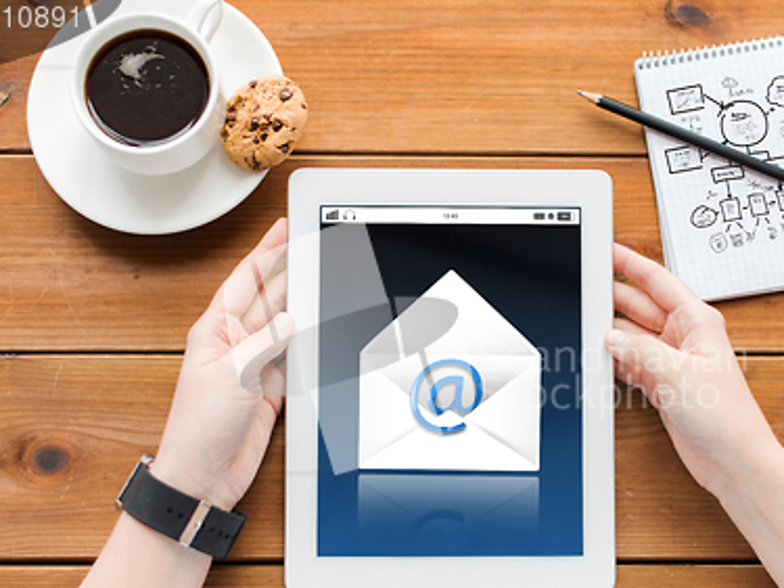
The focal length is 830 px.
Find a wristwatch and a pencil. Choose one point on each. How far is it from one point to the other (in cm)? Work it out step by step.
Wristwatch: pixel (178, 513), depth: about 44.6 cm
Pencil: pixel (713, 147), depth: about 48.9 cm
Difference in the image plane: about 36.6 cm
Depth difference = 48.9 - 44.6 = 4.3 cm
Total distance = sqrt(difference in the image plane^2 + depth difference^2) = sqrt(36.6^2 + 4.3^2) = 36.9 cm
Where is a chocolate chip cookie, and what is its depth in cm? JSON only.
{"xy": [264, 122], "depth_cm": 44.4}
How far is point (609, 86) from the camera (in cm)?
50.3
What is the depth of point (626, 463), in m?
0.488
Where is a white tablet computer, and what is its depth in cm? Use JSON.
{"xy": [450, 383], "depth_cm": 46.7}
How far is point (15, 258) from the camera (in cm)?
48.7
